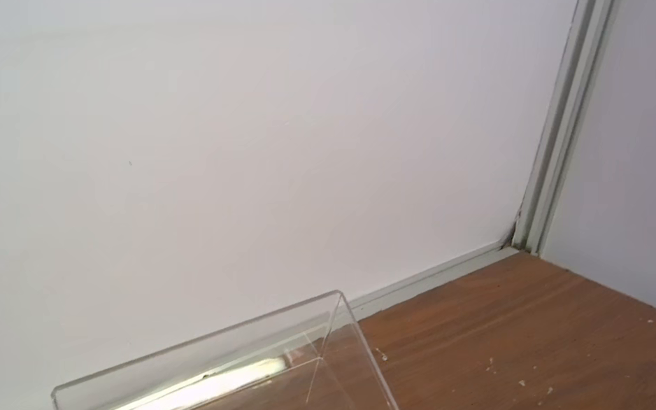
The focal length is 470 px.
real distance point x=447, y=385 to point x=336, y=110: 10.1 inches.
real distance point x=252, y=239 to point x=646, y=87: 18.2 inches.
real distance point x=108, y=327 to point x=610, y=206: 23.5 inches.
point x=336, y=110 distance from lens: 18.0 inches.
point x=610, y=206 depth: 25.5 inches.
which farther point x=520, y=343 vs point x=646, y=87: Point x=646, y=87.
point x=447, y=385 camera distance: 17.4 inches.
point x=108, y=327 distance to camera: 14.7 inches.
